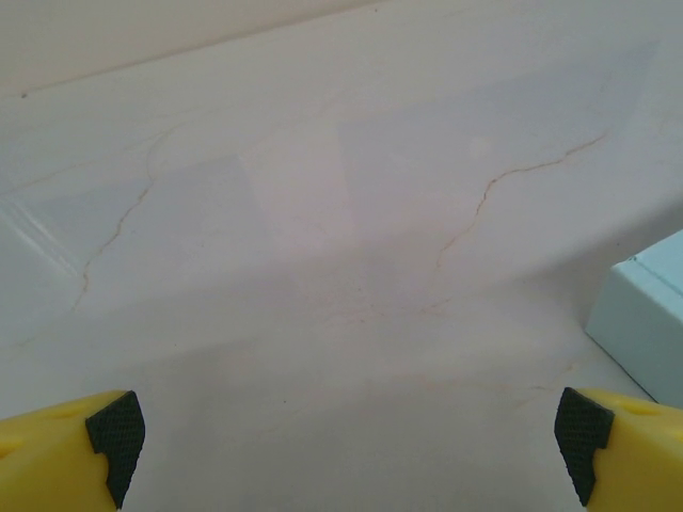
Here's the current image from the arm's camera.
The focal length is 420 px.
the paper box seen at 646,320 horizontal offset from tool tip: right by 3.5 in
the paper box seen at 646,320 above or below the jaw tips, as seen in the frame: above
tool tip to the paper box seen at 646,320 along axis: 1.3 in
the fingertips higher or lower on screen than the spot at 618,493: higher
